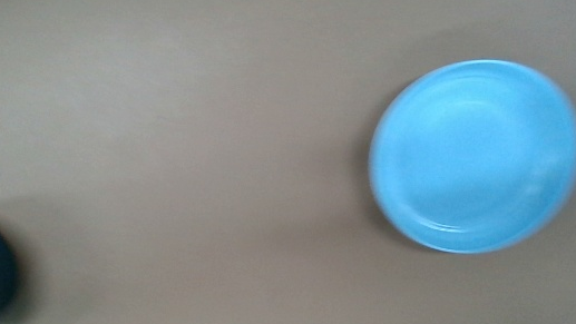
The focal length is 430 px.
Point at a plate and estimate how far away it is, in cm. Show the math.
Position in the image: (477, 148)
Edge pixels: (476, 60), (476, 252)
Size in the image = 252 - 60 = 192 px
True size ~ 19.8 cm
Distance from the camera = focal length * true size / size in the image = 430 * 19.8 / 192 = 44.3 cm
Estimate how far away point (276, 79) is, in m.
0.466
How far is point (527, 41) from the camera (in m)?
0.429
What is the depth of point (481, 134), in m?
0.446
